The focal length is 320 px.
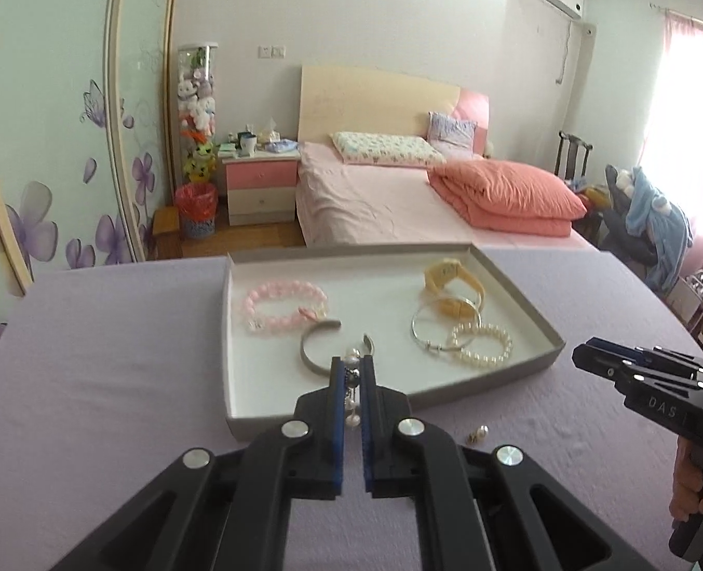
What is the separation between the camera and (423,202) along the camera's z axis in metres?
1.424

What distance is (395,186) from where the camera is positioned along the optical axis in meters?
1.543

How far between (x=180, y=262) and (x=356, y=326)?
24.3cm

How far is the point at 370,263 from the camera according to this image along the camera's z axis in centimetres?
39.7

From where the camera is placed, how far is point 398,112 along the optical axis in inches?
78.64

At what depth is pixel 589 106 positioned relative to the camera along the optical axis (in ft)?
6.685

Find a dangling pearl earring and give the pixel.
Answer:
(352,391)

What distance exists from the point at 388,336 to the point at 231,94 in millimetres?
2062

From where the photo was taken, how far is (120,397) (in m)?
0.211

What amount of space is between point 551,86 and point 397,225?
253.3 centimetres

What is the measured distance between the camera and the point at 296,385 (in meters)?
0.254

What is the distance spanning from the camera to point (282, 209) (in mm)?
1941

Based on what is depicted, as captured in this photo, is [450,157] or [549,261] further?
[450,157]

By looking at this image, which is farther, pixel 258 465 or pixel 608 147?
pixel 608 147

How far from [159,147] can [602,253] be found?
2159mm

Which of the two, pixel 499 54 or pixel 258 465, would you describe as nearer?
pixel 258 465

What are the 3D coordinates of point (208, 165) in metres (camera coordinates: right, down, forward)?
(-0.892, -0.752, 1.750)

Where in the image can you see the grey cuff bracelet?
(309, 350)

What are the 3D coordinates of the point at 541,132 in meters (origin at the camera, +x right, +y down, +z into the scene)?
(1.818, -1.476, 2.404)
